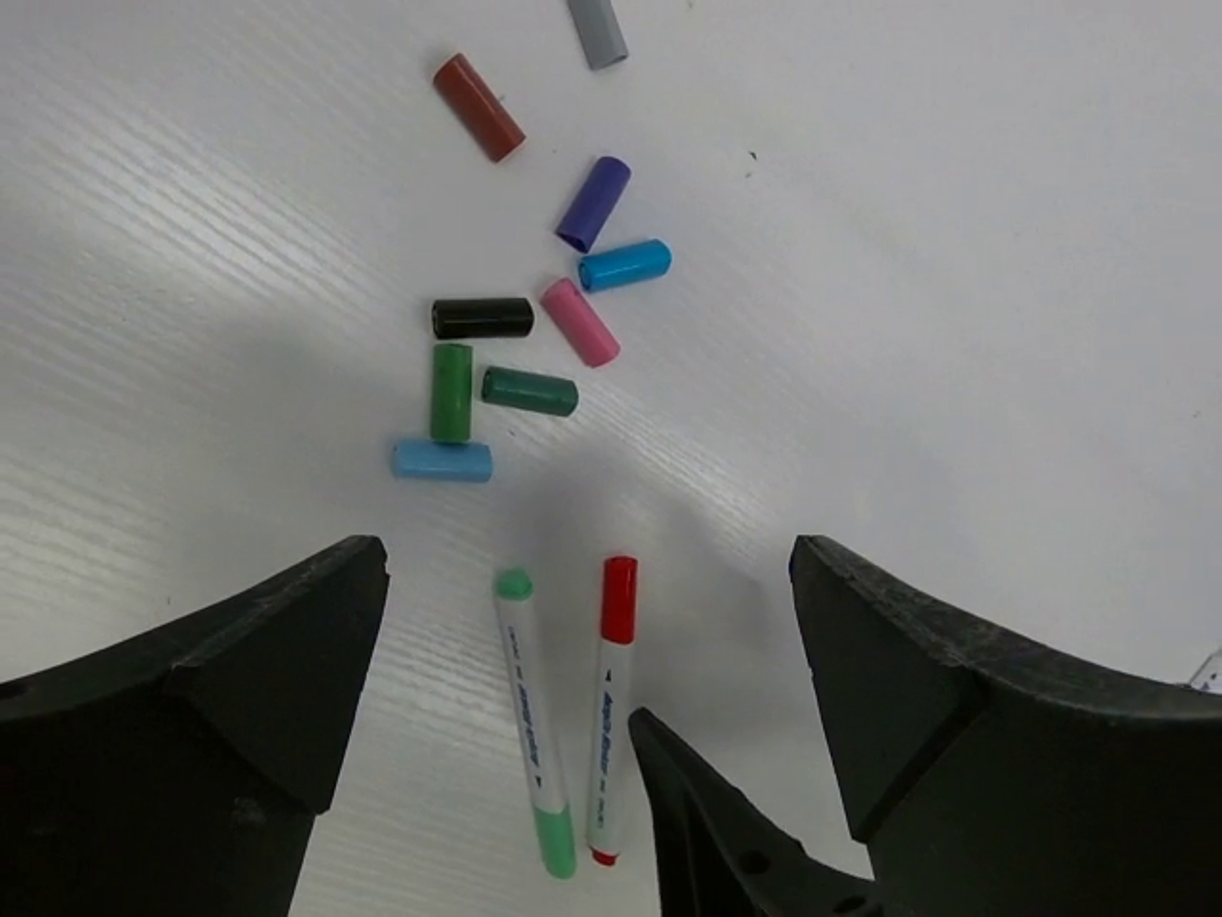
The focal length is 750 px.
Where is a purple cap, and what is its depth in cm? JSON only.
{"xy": [587, 214], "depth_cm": 24.2}
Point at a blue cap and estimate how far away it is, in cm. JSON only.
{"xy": [638, 262], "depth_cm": 25.2}
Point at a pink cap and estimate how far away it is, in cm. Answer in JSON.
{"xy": [575, 316], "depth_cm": 24.7}
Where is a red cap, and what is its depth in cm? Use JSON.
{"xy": [621, 568], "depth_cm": 27.2}
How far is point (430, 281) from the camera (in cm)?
23.2
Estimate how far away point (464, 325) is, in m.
0.23
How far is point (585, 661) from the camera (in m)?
0.28
